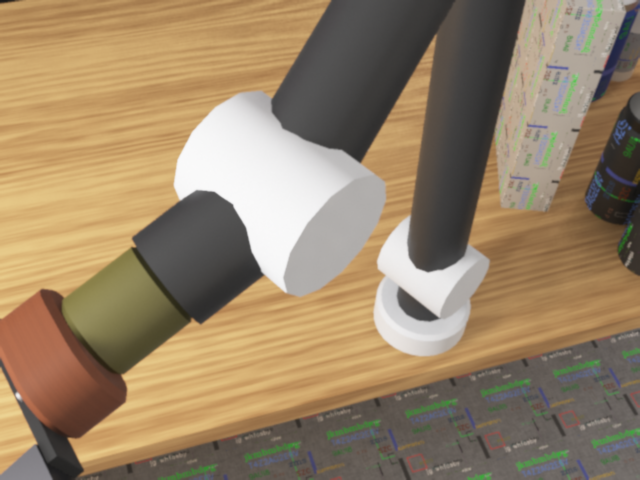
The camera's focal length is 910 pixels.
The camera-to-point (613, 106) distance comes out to 113 cm.
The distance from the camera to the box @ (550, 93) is 88 cm.
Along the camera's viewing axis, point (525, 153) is 95 cm out.
